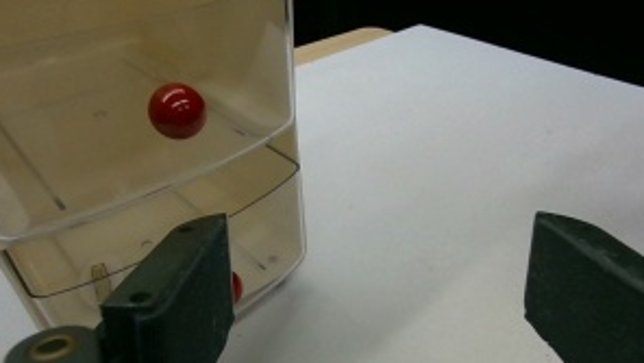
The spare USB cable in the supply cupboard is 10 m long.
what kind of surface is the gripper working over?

a plain white tabletop

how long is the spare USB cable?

The spare USB cable is 10 m long.

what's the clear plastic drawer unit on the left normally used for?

It's normally used for storing and organising small items.

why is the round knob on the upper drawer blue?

it's red, not blue

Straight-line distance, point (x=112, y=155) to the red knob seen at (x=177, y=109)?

around 1.2 inches

